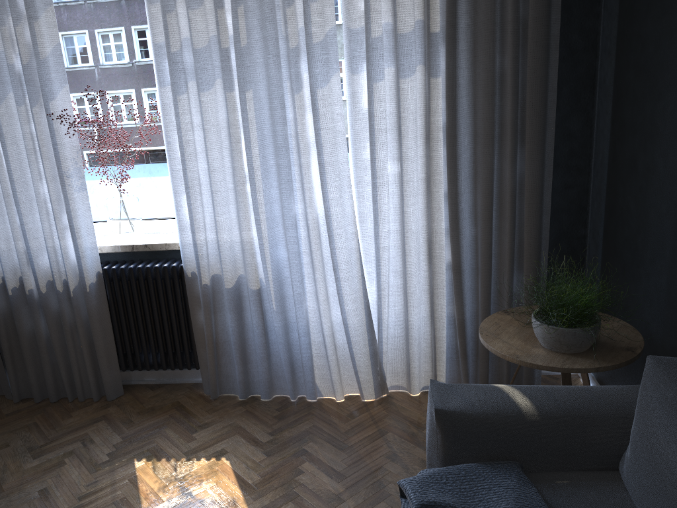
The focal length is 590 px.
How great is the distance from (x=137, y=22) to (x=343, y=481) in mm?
2470

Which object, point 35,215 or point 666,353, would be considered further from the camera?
point 35,215

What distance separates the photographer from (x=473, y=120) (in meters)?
2.69

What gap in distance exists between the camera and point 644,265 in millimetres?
2343

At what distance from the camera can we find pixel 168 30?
2.61 m

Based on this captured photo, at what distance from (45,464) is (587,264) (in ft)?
9.15

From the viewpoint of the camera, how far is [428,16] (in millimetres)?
2530

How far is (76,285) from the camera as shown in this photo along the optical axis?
9.94ft

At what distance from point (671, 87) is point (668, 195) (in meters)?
0.38

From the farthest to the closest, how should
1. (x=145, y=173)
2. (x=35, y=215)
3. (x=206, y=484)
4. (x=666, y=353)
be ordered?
(x=145, y=173), (x=35, y=215), (x=206, y=484), (x=666, y=353)

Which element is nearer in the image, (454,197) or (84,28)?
(454,197)

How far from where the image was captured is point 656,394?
5.02 ft

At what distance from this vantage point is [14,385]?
3.22 metres

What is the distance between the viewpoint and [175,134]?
279cm

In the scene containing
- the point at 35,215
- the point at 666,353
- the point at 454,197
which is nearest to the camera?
the point at 666,353

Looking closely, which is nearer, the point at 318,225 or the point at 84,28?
the point at 318,225

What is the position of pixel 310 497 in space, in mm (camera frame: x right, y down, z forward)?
(-113, 940, 2352)

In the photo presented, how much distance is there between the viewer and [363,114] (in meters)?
2.70

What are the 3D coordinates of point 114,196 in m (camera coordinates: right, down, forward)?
(-1.26, -0.38, 3.31)

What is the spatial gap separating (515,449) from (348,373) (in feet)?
4.50

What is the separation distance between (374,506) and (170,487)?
0.87 m

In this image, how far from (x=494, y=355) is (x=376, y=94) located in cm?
143

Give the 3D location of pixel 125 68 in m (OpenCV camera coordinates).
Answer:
(-1.13, -1.03, 3.10)
